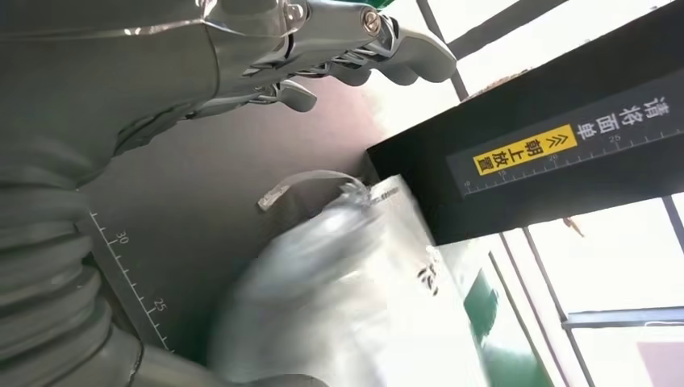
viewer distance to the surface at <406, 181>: 41.2 centimeters
